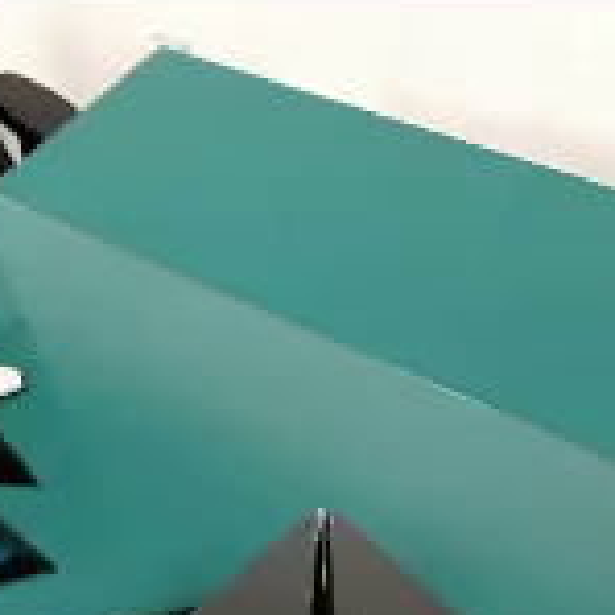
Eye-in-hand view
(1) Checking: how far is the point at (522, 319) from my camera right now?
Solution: It's about 81.1 cm away.
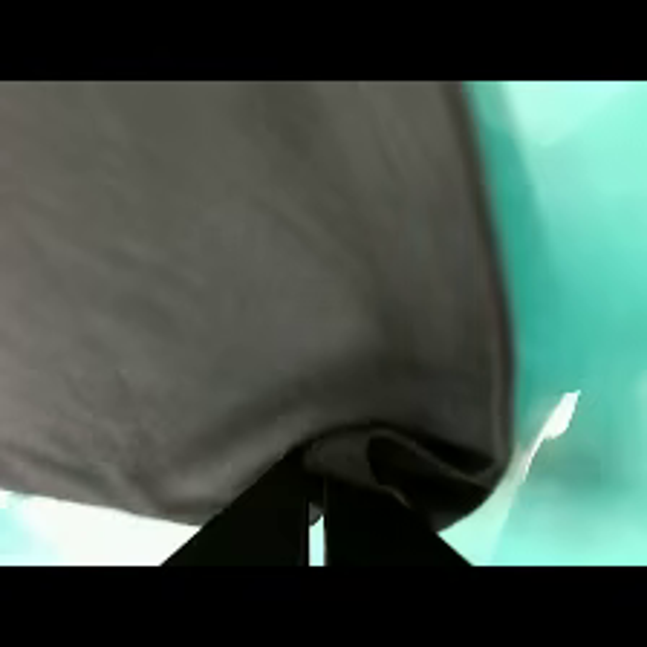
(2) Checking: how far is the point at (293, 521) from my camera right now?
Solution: It's about 12.1 cm away.
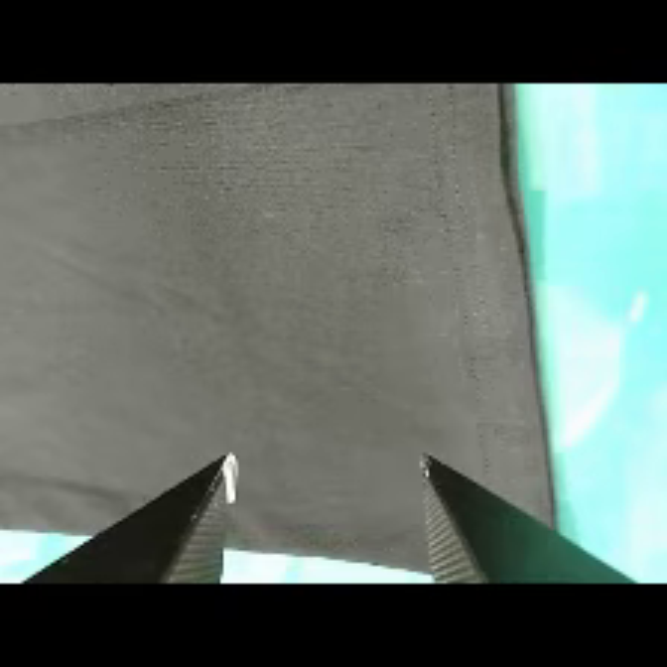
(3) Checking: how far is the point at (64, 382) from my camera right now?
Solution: It's about 34.1 cm away.
